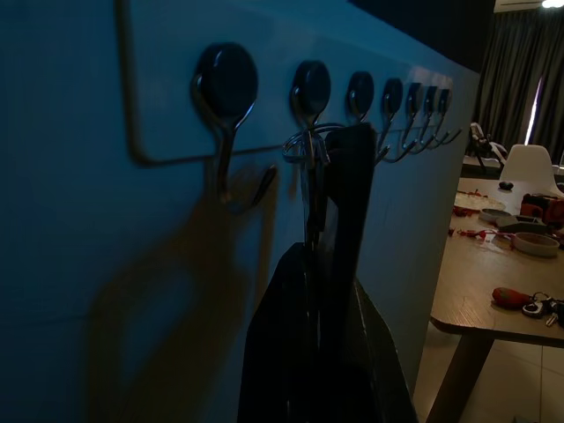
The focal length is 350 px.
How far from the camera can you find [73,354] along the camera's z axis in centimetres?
8.3

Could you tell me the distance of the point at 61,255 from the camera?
0.075 metres

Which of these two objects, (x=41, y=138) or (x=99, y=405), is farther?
(x=99, y=405)

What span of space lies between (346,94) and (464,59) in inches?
9.80

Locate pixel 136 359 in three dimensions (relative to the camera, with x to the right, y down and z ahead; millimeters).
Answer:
(-43, 41, 99)

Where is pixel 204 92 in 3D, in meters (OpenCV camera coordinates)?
(-0.021, -0.031, 0.089)

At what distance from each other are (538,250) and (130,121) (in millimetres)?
909

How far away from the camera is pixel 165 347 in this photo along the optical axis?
0.351 ft

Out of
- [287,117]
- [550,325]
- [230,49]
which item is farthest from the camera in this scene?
[550,325]

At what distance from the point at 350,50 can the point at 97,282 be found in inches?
5.13

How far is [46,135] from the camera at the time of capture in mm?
68

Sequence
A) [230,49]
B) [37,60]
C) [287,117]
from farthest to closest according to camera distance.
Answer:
[287,117], [230,49], [37,60]

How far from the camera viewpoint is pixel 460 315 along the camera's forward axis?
21.05 inches

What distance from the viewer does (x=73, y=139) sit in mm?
72

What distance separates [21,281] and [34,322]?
0.010m

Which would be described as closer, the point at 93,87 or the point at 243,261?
the point at 93,87

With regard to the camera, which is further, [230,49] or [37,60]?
[230,49]

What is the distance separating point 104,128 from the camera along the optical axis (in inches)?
2.98

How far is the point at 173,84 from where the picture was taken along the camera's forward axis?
8.4 cm

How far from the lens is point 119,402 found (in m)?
0.098

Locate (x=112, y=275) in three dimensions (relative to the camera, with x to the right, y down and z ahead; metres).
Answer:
(-0.043, 0.015, 0.087)

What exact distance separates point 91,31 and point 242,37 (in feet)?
0.136

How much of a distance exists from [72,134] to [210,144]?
35 millimetres
